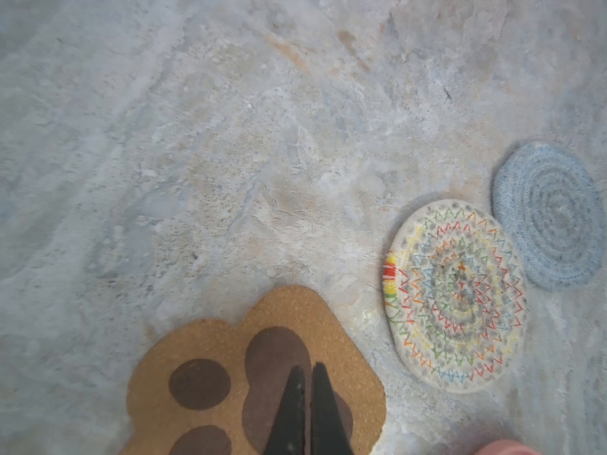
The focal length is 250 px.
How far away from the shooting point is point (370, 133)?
6.04 inches

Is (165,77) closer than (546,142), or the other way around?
(165,77)

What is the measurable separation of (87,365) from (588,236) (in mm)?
308

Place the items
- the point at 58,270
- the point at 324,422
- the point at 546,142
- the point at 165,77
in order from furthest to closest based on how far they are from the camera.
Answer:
the point at 546,142, the point at 165,77, the point at 58,270, the point at 324,422

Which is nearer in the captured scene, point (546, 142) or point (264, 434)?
point (264, 434)

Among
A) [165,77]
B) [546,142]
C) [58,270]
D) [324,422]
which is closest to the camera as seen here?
[324,422]

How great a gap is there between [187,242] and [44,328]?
0.061 metres

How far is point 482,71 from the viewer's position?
0.186 metres

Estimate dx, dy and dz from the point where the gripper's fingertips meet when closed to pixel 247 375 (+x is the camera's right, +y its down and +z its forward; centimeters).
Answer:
(-2.6, 1.0, 1.9)

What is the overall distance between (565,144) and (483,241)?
0.123 m

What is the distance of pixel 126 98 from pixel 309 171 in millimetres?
92

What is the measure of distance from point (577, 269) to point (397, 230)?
0.141 metres

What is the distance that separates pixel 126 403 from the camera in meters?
0.103

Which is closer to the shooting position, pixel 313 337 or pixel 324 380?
pixel 324 380

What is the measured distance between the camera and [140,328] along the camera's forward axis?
0.360 feet

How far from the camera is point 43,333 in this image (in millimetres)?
101

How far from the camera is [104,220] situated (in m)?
0.112

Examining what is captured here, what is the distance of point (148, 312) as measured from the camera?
0.365 ft

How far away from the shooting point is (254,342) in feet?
0.380

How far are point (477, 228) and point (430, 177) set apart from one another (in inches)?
1.60

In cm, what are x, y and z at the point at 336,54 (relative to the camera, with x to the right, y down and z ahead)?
(2.0, -9.8, 15.5)

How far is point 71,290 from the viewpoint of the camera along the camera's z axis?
0.346 ft

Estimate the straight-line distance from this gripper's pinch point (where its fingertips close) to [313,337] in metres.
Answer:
0.029

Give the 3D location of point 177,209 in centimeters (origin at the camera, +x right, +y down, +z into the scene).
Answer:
(-5.9, -0.8, 12.0)

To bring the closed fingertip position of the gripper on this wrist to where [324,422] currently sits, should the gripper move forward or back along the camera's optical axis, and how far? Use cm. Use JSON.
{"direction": "back", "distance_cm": 2.8}

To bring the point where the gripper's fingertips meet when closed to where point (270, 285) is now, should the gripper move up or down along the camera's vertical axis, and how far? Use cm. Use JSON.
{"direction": "up", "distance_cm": 2.5}

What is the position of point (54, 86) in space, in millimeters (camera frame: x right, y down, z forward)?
(-110, -58, 114)
